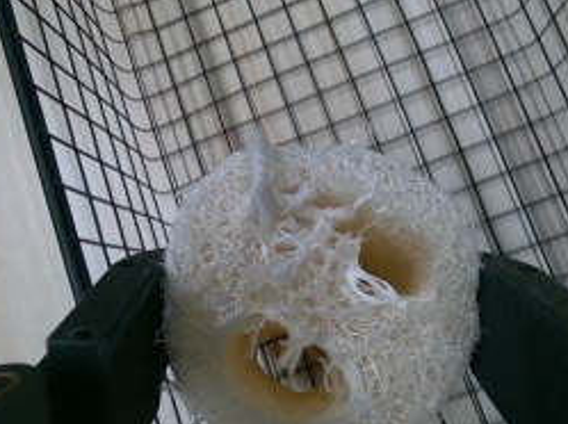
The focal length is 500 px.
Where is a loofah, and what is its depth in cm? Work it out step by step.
Pixel: (322, 265)
Opposite edges: (168, 297), (475, 309)
Apparent size = sqrt((475 - 168)^2 + (309 - 297)^2) = 307 px
True size: about 5.1 cm
Depth = focal length * true size / apparent size = 500 * 5.1 / 307 = 8.3 cm
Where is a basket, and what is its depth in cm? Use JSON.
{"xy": [550, 87], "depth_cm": 17.4}
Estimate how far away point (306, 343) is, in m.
0.075
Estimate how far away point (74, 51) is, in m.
0.203
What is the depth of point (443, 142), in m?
0.178
